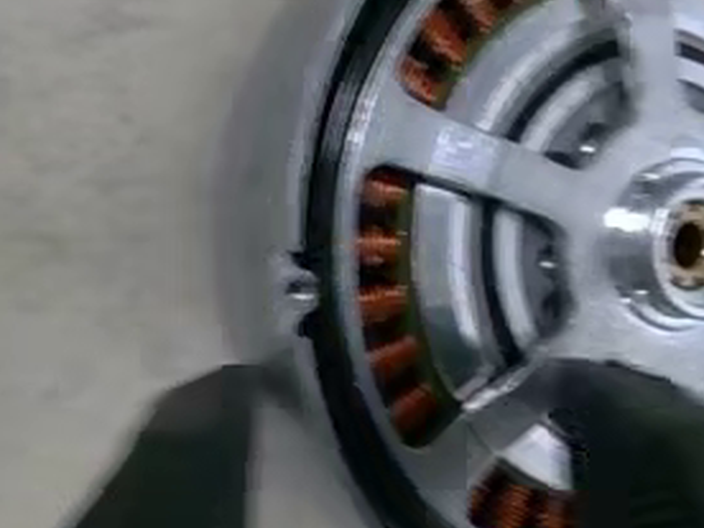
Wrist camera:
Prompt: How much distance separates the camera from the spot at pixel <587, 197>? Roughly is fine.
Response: 11 cm

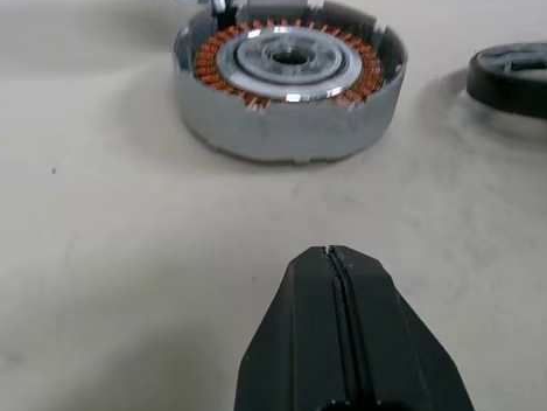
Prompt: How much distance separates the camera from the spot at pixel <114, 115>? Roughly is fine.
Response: 19 cm

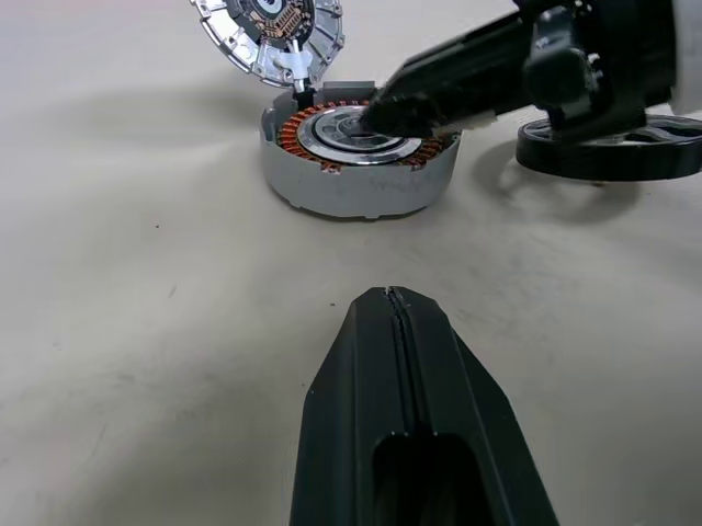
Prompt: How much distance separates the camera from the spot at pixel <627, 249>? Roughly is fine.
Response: 18 cm

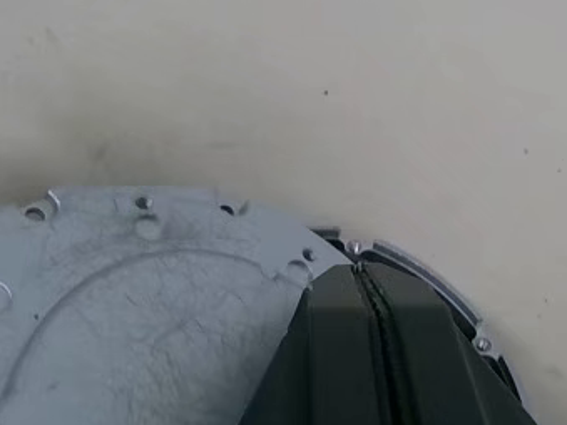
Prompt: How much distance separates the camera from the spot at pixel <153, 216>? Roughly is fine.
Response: 11 cm

